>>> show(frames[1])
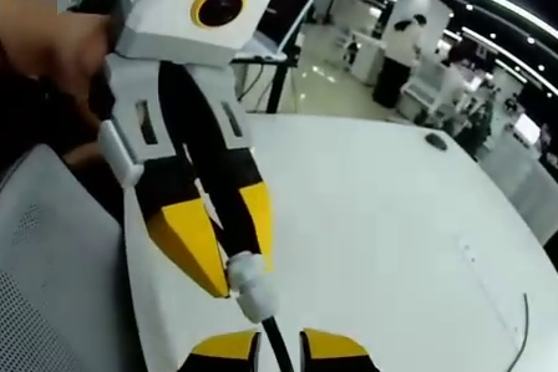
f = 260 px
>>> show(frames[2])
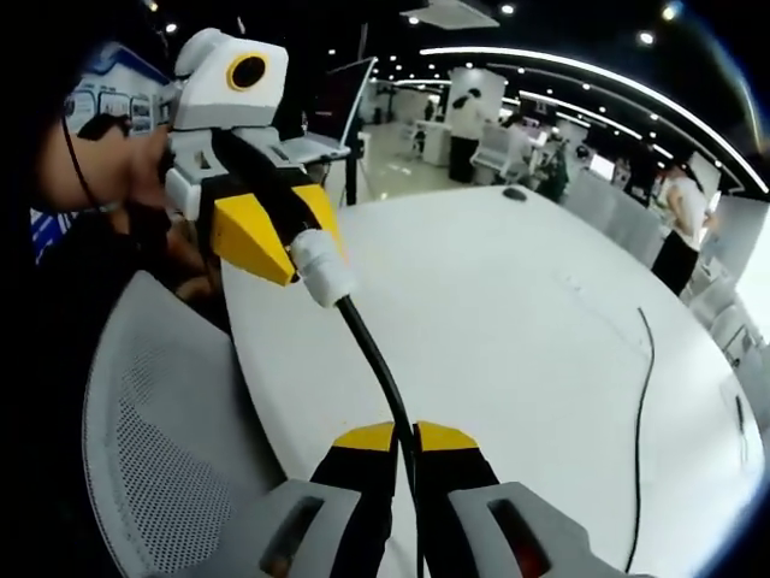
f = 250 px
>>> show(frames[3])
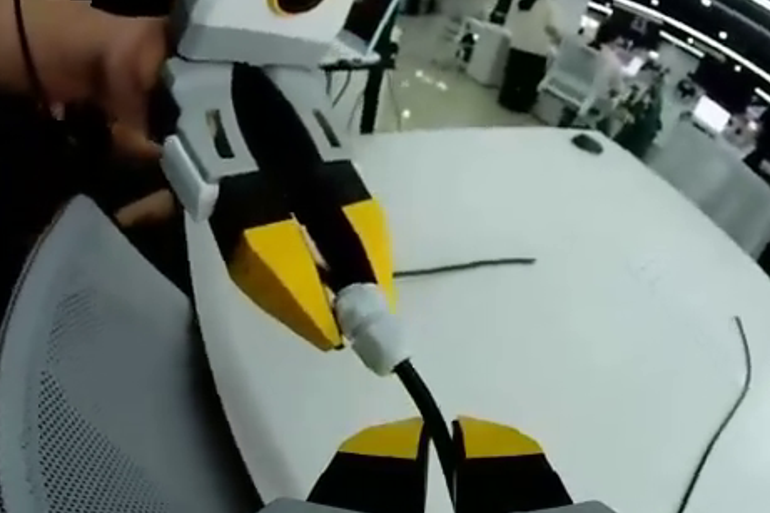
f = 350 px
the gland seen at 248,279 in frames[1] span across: 1.7 cm
